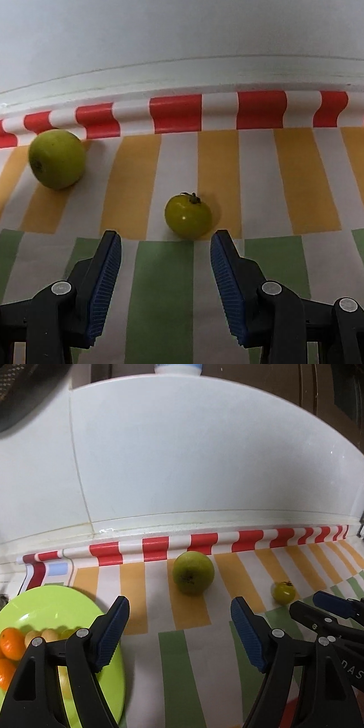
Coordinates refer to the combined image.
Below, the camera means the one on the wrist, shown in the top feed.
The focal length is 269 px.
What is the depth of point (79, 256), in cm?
17.1
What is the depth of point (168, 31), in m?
0.201
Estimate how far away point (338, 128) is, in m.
0.216
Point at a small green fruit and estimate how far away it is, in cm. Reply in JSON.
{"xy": [188, 221], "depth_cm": 15.7}
